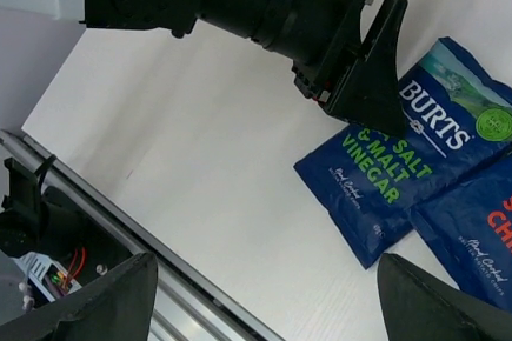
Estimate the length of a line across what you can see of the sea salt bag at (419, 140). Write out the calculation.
Physical span ≈ 18.8 cm
Edge pixels: (328, 213), (495, 81)
Apparent span = √((495 − 328)² + (213 − 81)²) = 213 px
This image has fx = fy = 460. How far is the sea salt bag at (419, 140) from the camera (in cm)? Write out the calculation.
Distance from the camera = focal length × physical span ÷ apparent span = 460 × 18.8 ÷ 213 = 40.6 cm
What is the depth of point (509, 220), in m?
0.353
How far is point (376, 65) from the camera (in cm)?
36.1
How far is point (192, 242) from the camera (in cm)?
51.8
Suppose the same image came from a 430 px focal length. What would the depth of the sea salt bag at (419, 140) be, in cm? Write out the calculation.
Distance from the camera = focal length × physical span ÷ apparent span = 430 × 18.8 ÷ 213 = 38.0 cm
